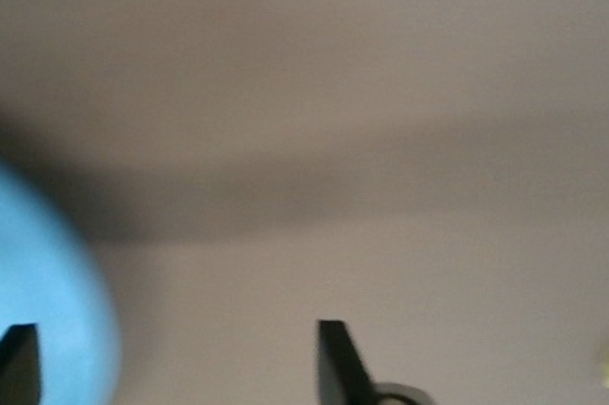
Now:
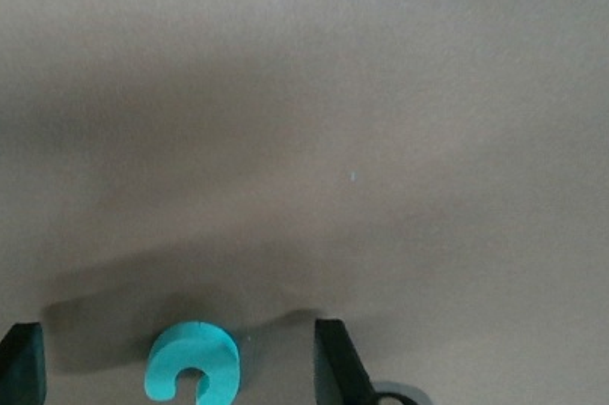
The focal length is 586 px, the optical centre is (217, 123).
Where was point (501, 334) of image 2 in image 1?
out of view
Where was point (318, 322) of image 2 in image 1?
on the gripper
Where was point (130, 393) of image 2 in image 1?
out of view
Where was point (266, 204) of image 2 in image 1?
out of view
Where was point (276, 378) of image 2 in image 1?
out of view
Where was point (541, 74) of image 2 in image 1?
out of view
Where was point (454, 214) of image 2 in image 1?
out of view
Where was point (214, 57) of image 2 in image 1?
out of view
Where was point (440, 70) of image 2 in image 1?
out of view
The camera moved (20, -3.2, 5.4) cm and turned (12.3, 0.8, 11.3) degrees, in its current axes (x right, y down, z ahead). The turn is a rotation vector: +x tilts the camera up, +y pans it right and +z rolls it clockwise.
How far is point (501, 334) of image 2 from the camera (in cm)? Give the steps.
Same point in image 1: out of view, so can't triangulate
Estimated depth ≈ 16.3 cm
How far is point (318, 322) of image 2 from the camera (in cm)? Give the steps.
Same point in image 1: it moves with the camera, so can't triangulate
Estimated depth ≈ 14.9 cm
